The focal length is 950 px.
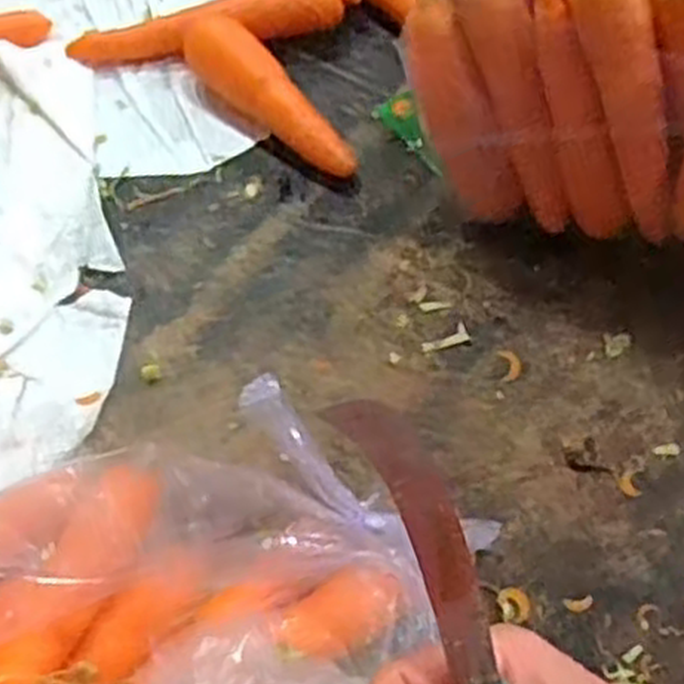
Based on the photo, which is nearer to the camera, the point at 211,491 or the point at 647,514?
the point at 211,491

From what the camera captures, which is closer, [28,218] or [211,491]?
[211,491]

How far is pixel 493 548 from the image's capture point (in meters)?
0.530

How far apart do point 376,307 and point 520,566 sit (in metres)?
0.197

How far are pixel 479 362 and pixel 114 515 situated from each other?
0.247 metres

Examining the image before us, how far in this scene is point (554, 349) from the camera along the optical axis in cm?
60.3

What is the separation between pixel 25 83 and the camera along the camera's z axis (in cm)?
73.4

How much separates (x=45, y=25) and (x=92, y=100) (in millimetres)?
78

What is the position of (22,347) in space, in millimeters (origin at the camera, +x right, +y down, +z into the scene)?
(-196, 5, 621)

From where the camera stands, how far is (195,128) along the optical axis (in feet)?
2.361

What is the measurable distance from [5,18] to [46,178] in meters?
0.145

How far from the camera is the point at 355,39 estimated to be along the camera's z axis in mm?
754

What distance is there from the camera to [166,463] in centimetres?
46.2

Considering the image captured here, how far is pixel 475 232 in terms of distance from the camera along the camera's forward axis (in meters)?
0.655

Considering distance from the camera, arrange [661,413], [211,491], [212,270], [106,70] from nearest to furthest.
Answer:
[211,491]
[661,413]
[212,270]
[106,70]

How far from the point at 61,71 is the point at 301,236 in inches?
9.04

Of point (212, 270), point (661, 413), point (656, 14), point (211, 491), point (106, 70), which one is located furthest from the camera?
point (106, 70)

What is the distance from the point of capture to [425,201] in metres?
0.676

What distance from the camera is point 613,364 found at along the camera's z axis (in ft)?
1.939

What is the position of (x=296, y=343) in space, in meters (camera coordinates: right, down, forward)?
(-0.028, 0.002, 0.614)

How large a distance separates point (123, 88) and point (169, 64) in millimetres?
41

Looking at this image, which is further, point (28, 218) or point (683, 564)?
point (28, 218)

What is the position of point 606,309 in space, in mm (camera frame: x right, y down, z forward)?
(180, -22, 637)
